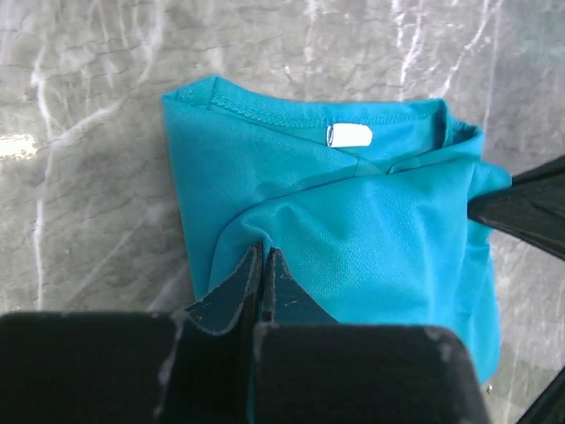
How wide is the white label from the gripper's point of view? Report lengths in centimeters. Leave out the unit. -> 1.3
Tell me how far into the scene the cloth sits, measured from the camera. Report lengths in centimeters. Leave out the unit. -> 17.2
Not the pixel distance, the real one: how far is the cloth @ (x=367, y=223) from the white label @ (x=340, y=134)? Report lengths in centimeters. Leave out the unit. -> 5.3
